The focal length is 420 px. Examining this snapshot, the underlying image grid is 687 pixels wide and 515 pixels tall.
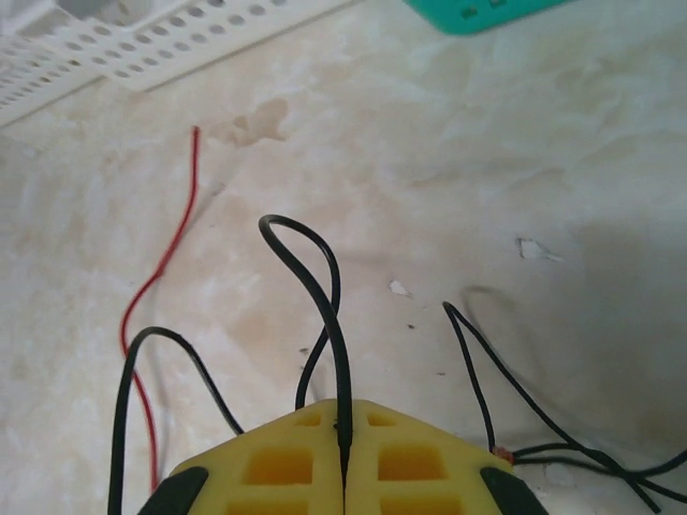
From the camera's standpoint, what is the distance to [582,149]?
14.7cm

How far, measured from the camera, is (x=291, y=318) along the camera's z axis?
0.194 metres

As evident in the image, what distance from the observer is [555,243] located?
0.145 metres

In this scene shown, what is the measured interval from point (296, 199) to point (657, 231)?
146mm

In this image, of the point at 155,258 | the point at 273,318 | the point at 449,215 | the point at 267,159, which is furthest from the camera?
the point at 155,258

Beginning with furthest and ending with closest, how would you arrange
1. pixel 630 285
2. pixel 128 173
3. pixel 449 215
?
pixel 128 173 > pixel 449 215 > pixel 630 285

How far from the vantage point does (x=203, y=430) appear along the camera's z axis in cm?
20.4

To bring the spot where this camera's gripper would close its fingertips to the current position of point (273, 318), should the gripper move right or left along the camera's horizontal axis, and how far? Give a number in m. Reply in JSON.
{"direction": "left", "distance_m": 0.034}

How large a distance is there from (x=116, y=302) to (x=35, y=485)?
0.125m

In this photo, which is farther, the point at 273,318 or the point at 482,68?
the point at 273,318

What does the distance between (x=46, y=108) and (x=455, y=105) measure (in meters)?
0.396

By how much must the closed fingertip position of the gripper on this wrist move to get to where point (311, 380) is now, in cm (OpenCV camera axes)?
(-1.4, 1.5, 8.7)

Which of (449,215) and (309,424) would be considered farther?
(449,215)

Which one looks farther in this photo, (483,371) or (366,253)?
(366,253)

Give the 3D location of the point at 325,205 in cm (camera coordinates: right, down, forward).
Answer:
(-0.8, -2.7, 19.9)

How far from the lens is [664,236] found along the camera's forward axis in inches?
5.09

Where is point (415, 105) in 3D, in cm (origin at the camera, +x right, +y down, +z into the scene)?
(3.2, -6.9, 18.6)

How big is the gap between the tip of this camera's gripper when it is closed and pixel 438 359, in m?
0.071

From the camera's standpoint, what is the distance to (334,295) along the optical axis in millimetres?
183

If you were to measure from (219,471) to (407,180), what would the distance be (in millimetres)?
142

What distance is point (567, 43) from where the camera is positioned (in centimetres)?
15.9

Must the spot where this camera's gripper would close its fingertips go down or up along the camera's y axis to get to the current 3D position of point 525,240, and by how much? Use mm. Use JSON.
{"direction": "up", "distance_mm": 43}

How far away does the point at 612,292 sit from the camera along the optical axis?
0.437ft

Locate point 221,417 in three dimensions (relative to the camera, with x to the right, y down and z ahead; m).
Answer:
(-0.058, 0.074, 0.200)

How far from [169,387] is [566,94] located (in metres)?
0.228

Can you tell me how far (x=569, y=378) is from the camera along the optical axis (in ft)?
0.438

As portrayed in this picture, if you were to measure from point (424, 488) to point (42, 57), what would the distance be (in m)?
0.400
